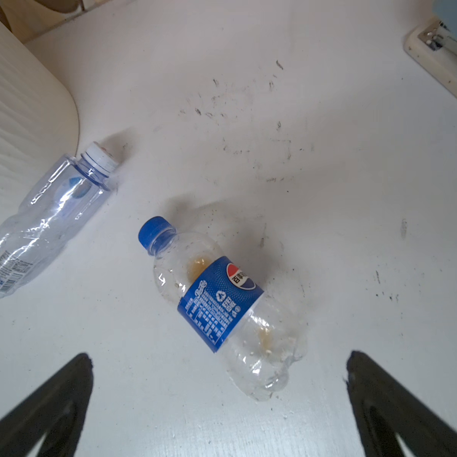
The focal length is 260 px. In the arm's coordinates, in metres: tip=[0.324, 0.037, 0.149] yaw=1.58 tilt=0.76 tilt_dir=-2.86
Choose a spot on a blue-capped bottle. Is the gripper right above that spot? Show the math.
Blue-capped bottle: at (240, 321)
Where the gripper would land: (248, 338)
Offset right in the image ≈ -0.006 m
Offset up in the image ≈ 0.010 m
Image right, in the arm's axes = (cos(yaw), sin(yaw)) = (cos(1.58), sin(1.58)) = (-0.009, 1.000)
Image up, in the arm's axes = (-sin(yaw), cos(yaw)) = (-1.000, -0.009)
Move = offset right × image right + offset up × image up = -0.006 × (-0.009, 1.000) + 0.010 × (-1.000, -0.009) = (-0.010, -0.006) m
Target = tip + move = (0.324, 0.037) + (-0.010, -0.006) = (0.314, 0.031) m
Length of the move = √((-0.010)² + (-0.006)²) = 0.012 m
Lined up (within 0.02 m)? 0.012 < 0.02, so yes
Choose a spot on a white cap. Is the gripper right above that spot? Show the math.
White cap: at (95, 154)
Where the gripper would land: (248, 338)
Offset right in the image ≈ -0.152 m
Offset up in the image ≈ 0.152 m
Image right, in the arm's axes = (cos(yaw), sin(yaw)) = (cos(1.58), sin(1.58)) = (-0.009, 1.000)
Image up, in the arm's axes = (-sin(yaw), cos(yaw)) = (-1.000, -0.009)
Move = offset right × image right + offset up × image up = -0.152 × (-0.009, 1.000) + 0.152 × (-1.000, -0.009) = (-0.151, -0.153) m
Target = tip + move = (0.324, 0.037) + (-0.151, -0.153) = (0.173, -0.116) m
Length of the move = √((-0.151)² + (-0.153)²) = 0.215 m
Lined up (within 0.02 m)? 0.215 ≥ 0.02, so no
